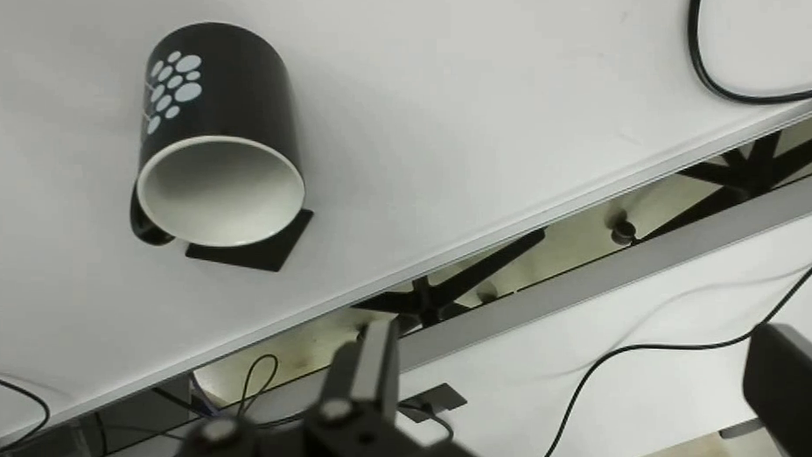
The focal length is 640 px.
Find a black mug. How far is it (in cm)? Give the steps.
Position in the image: (219, 193)
Endpoints: (215, 246), (231, 25)
Span in pixels = √((231 − 215)² + (246 − 25)²) = 222 px
Real span ≈ 12.2 cm
Distance from the camera = focal length × real span / span in pixels = 640 × 12.2 / 222 = 35.2 cm
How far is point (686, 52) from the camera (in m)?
0.451
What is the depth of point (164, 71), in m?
0.330
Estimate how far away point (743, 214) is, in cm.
66.6
